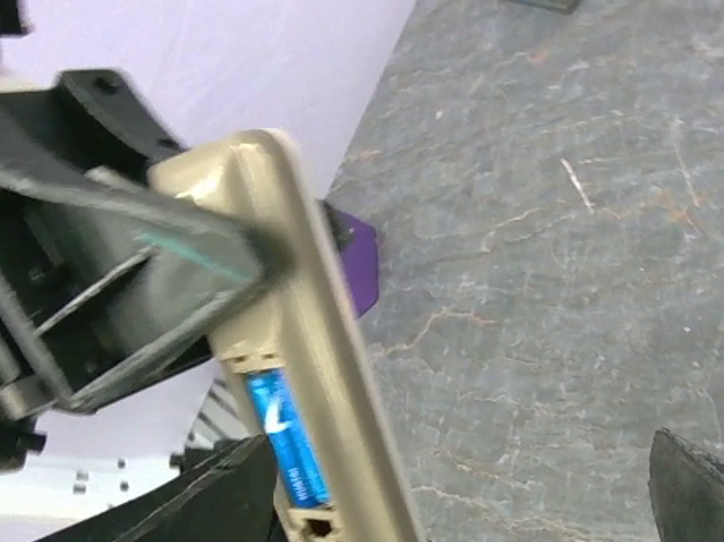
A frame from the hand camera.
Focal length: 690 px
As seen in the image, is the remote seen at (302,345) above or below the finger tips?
above
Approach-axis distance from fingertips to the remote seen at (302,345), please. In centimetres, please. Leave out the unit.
3.5
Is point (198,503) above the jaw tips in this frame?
no
